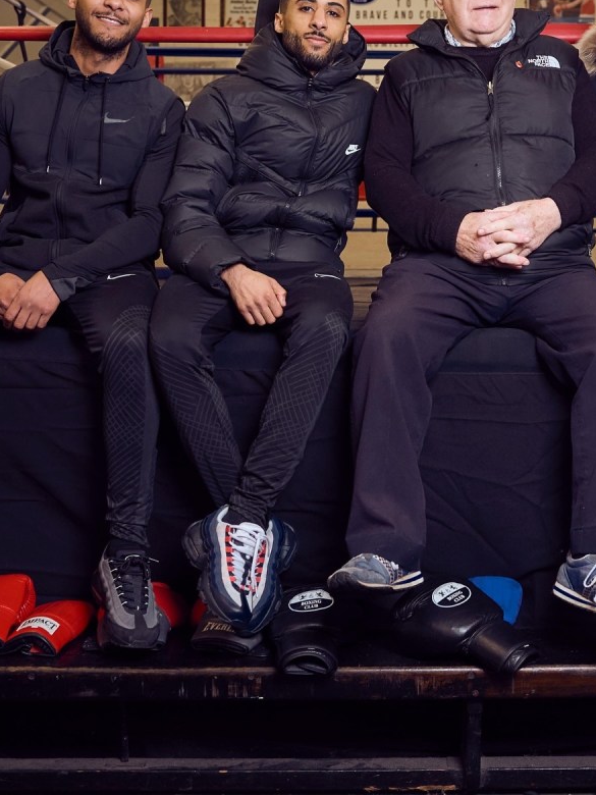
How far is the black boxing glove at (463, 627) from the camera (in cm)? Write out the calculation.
Edge pixels: (390, 619), (534, 651)
Real size ≈ 26.3 cm
Size in pixels = √((534 - 390)² + (651 - 619)²) = 148 px
Focal length ≈ 930 px
Depth = focal length · real size / size in pixels = 930 · 26.3 / 148 = 165.3 cm
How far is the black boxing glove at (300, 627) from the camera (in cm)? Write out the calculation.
Edge pixels: (304, 589), (304, 677)
Real size ≈ 15.8 cm
Size in pixels = 677 - 589 = 88 px
Depth = focal length · real size / size in pixels = 930 · 15.8 / 88 = 167.0 cm
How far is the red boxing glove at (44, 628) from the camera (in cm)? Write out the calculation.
Edge pixels: (20, 653), (83, 601)
Real size ≈ 15.2 cm
Size in pixels = √((83 - 20)² + (653 - 601)²) = 82 px
Depth = focal length · real size / size in pixels = 930 · 15.2 / 82 = 172.4 cm
